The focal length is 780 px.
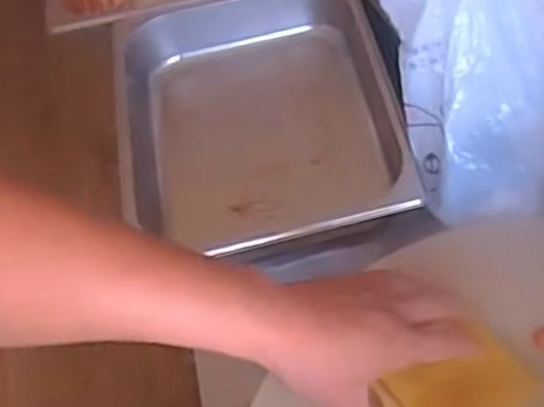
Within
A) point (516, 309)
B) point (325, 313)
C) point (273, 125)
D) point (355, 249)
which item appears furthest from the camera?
point (273, 125)

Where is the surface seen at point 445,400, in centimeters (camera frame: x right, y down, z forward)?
(12.4, 14.1, 55.4)

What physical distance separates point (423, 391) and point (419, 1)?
296 mm

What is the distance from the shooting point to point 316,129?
0.795 meters

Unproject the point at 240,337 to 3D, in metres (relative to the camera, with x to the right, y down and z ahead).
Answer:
(-0.018, 0.081, 0.478)

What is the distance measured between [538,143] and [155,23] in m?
0.437

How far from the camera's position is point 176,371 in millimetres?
1618

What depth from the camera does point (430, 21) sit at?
60.2 cm

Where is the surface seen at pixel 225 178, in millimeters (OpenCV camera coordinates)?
(-45, -25, 778)

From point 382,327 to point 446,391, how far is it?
9.1 centimetres

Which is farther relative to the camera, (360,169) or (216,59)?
(216,59)

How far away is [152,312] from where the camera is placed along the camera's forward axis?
455 millimetres

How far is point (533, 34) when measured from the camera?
60.8 cm

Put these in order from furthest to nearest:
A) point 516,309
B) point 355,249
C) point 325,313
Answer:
point 355,249 > point 516,309 > point 325,313

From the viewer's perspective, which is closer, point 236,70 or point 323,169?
point 323,169

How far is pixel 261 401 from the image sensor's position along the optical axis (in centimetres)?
59.2

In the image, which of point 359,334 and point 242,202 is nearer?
point 359,334

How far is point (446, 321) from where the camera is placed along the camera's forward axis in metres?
0.541

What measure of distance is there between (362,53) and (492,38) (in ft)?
0.835

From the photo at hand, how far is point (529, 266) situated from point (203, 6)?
45.5 cm

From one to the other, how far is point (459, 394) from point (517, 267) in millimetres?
129

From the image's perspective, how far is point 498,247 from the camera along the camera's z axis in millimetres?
639

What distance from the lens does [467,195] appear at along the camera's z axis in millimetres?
653
